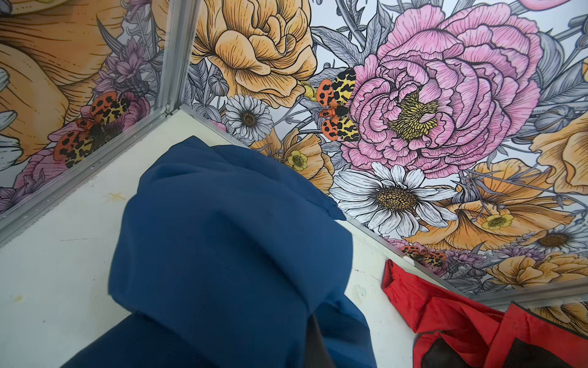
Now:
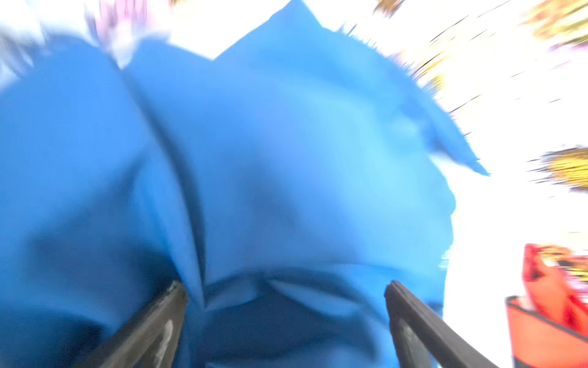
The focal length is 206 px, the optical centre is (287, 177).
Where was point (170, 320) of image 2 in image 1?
out of view
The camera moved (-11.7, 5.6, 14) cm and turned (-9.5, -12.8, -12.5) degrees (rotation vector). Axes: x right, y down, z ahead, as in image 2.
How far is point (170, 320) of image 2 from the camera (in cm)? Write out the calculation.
Same point in image 1: out of view, so can't triangulate
Depth by eye: about 8.0 cm
